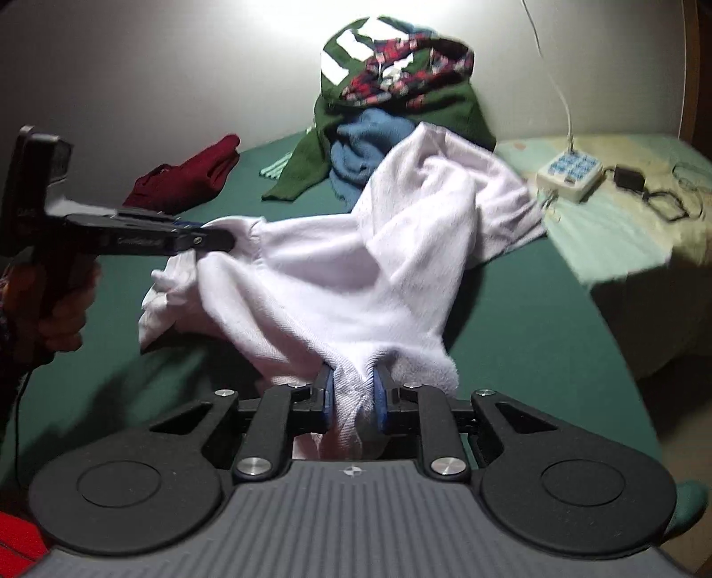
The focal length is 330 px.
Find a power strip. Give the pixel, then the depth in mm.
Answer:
(570, 176), 498 mm

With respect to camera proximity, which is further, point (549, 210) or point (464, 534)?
point (549, 210)

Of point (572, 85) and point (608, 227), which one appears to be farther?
point (572, 85)

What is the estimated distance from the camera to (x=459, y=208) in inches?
9.47

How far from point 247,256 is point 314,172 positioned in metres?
0.32

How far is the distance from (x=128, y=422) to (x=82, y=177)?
84.5cm

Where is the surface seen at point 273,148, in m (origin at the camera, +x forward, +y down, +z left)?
(0.656, -0.301, 0.171)

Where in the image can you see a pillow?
(623, 222)

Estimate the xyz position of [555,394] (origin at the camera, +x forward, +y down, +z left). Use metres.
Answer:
(0.186, 0.073, -0.138)

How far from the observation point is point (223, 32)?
510mm

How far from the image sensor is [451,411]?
78 mm

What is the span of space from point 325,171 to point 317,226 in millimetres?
296

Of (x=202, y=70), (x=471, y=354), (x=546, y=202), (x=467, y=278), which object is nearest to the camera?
(x=471, y=354)

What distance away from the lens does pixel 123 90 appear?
1.803 feet

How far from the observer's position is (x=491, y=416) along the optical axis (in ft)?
0.23

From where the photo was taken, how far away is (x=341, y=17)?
514mm

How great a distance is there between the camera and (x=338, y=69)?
0.47 m

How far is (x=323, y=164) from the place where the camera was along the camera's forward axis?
18.85 inches

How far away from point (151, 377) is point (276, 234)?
216 mm
